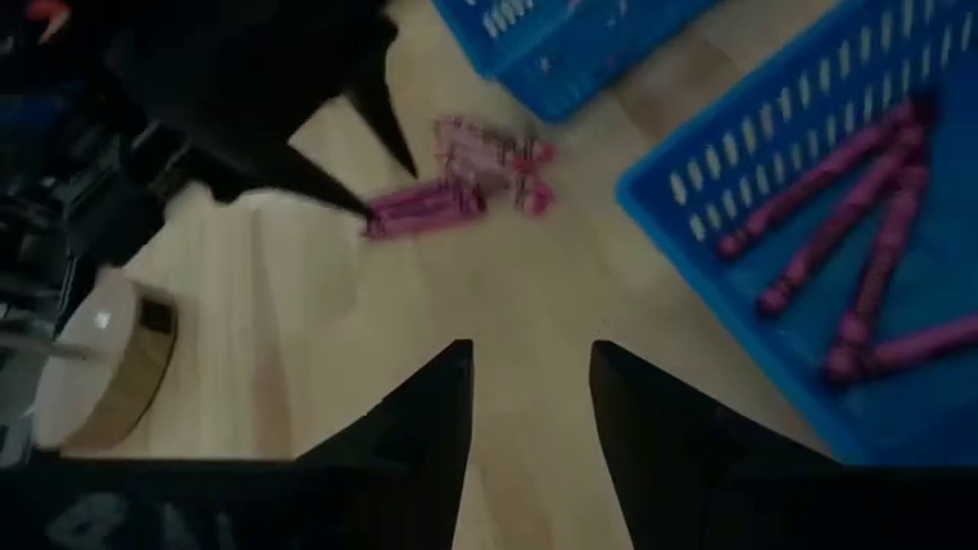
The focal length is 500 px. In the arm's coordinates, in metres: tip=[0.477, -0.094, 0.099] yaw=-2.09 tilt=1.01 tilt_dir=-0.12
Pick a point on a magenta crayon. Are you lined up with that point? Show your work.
Magenta crayon: at (850, 211)
Where the gripper would land, going straight down: (659, 448)
Gap right in the picture ≈ 0.082 m
Gap up in the picture ≈ 0.069 m
Picture right, in the arm's axes = (cos(yaw), sin(yaw)) = (cos(-2.09), sin(-2.09)) = (-0.496, -0.868)
Picture up, in the arm's axes = (-sin(yaw), cos(yaw)) = (0.868, -0.496)
Move = gap right × picture right + gap up × picture up = 0.082 × (-0.496, -0.868) + 0.069 × (0.868, -0.496) = (0.019, -0.105) m
Goal = tip + move = (0.477, -0.094) + (0.019, -0.105) = (0.496, -0.199) m
Length of the move = √(0.019² + (-0.105)²) = 0.107 m
Lined up (within 0.02 m)? 0.107 ≥ 0.02, so no
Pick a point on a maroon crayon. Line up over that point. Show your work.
Maroon crayon: at (847, 353)
Where the gripper would land, going straight down: (659, 448)
Gap right in the picture ≈ 0.065 m
Gap up in the picture ≈ 0.020 m
Picture right, in the arm's axes = (cos(yaw), sin(yaw)) = (cos(-2.09), sin(-2.09)) = (-0.496, -0.868)
Picture up, in the arm's axes = (-sin(yaw), cos(yaw)) = (0.868, -0.496)
Move = gap right × picture right + gap up × picture up = 0.065 × (-0.496, -0.868) + 0.020 × (0.868, -0.496) = (-0.015, -0.066) m
Goal = tip + move = (0.477, -0.094) + (-0.015, -0.066) = (0.462, -0.160) m
Length of the move = √((-0.015)² + (-0.066)²) = 0.068 m
Lined up before the move (within 0.02 m)? 0.068 ≥ 0.02, so no
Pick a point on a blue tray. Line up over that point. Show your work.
Blue tray: at (884, 51)
Where the gripper would land, going straight down: (659, 448)
Gap right in the picture ≈ 0.103 m
Gap up in the picture ≈ 0.106 m
Picture right, in the arm's axes = (cos(yaw), sin(yaw)) = (cos(-2.09), sin(-2.09)) = (-0.496, -0.868)
Picture up, in the arm's axes = (-sin(yaw), cos(yaw)) = (0.868, -0.496)
Move = gap right × picture right + gap up × picture up = 0.103 × (-0.496, -0.868) + 0.106 × (0.868, -0.496) = (0.041, -0.142) m
Goal = tip + move = (0.477, -0.094) + (0.041, -0.142) = (0.518, -0.236) m
Length of the move = √(0.041² + (-0.142)²) = 0.148 m
Lined up before the move (within 0.02 m)? 0.148 ≥ 0.02, so no
